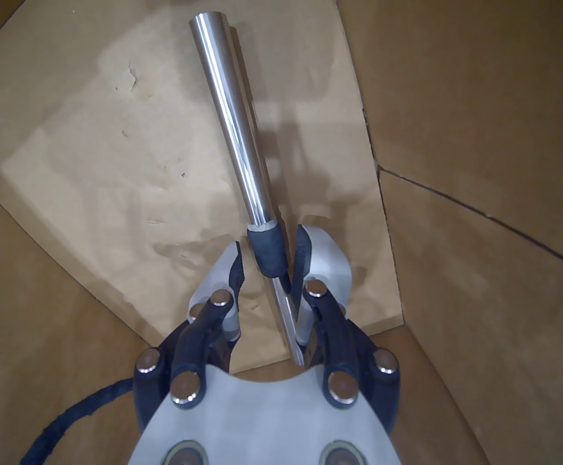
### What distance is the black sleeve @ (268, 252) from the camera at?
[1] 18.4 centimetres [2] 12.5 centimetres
[2]

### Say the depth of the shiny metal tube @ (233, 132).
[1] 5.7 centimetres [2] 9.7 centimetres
[2]

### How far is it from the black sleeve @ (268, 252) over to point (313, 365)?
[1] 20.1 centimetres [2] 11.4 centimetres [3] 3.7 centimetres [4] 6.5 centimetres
[4]

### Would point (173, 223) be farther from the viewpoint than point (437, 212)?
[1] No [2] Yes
[2]

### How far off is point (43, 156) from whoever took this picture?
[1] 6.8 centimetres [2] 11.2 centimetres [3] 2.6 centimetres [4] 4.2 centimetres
[2]

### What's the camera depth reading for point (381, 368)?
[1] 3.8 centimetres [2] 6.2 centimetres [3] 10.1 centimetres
[2]

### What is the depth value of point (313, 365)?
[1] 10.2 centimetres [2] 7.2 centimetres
[2]

